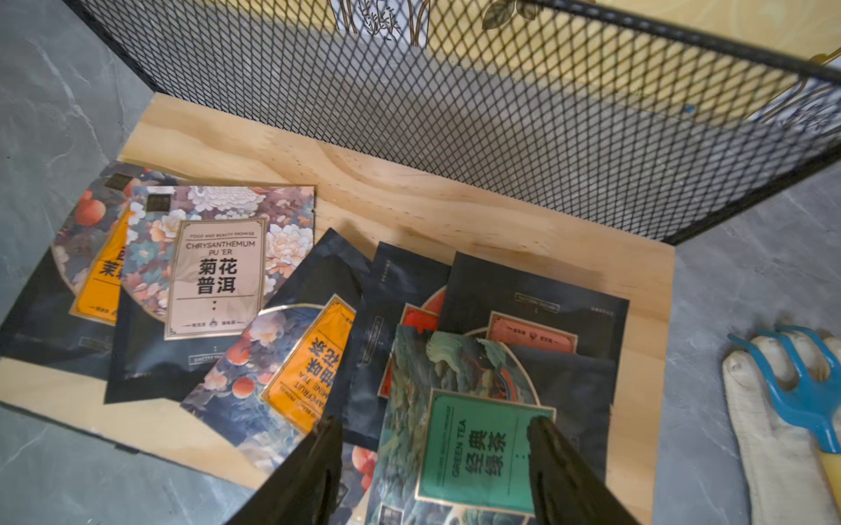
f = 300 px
To aim at the beige glove at (778,447), must I shift up or down in what my camera sees?

down

How much do the fingers need to go left or right to get in line with the beige glove at (778,447)?

right by 33.1 centimetres

How far ahead, along the approach direction, is the beige glove at (778,447) from the gripper fingers?

11.8 centimetres

